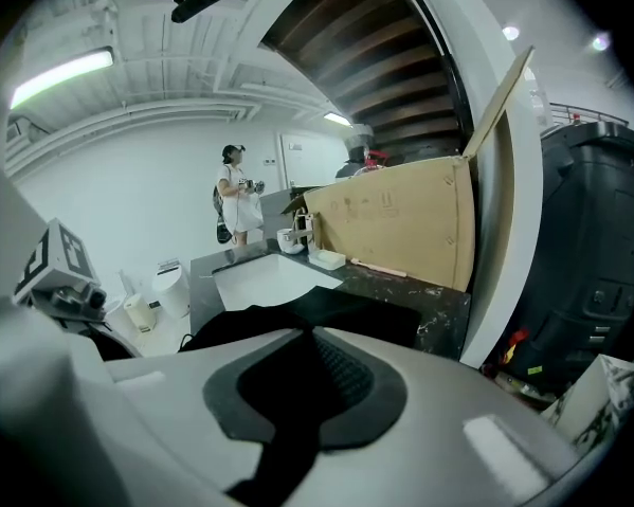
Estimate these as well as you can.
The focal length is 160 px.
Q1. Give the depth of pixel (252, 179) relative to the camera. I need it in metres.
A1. 2.32

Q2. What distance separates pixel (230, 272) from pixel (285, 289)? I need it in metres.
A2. 0.29

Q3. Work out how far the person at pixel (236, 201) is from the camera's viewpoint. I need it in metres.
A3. 1.75

